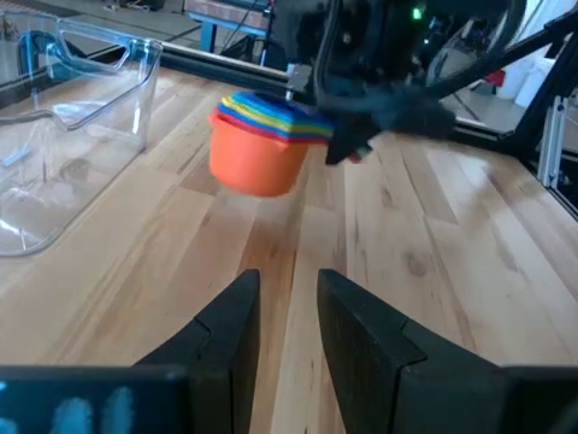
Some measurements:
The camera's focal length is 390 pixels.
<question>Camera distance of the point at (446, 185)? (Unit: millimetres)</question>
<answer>545 mm</answer>
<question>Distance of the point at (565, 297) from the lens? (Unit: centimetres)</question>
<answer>38.3 cm</answer>
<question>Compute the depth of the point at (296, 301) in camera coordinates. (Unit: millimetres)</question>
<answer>292 mm</answer>
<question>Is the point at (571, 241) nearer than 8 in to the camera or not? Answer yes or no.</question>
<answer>no</answer>
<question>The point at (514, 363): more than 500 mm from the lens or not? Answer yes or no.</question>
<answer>no</answer>
